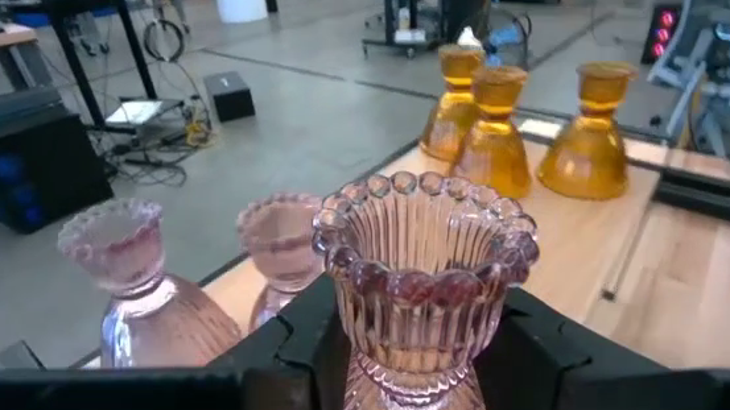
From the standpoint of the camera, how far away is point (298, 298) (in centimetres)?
8.4

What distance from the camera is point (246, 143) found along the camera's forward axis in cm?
282.2

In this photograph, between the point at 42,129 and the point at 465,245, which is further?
the point at 42,129

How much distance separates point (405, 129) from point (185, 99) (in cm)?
174.0

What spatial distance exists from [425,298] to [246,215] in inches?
4.91

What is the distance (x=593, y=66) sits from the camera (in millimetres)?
312

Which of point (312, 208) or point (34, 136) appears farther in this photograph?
point (34, 136)

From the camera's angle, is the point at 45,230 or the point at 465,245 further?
the point at 45,230

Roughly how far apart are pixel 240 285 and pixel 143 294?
88 mm

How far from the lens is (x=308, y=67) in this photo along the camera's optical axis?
4.105m

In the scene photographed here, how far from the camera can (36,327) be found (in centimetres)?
159.1

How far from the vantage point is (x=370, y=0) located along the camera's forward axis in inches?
239.14

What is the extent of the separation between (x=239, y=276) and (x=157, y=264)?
0.095 m

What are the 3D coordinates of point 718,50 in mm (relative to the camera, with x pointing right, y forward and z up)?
(751, 894, 328)

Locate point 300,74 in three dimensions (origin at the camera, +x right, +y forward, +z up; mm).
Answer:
(-594, 3933, 1199)

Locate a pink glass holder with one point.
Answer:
(423, 294)

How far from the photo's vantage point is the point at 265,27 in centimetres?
553.6

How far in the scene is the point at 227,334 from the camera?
222 millimetres
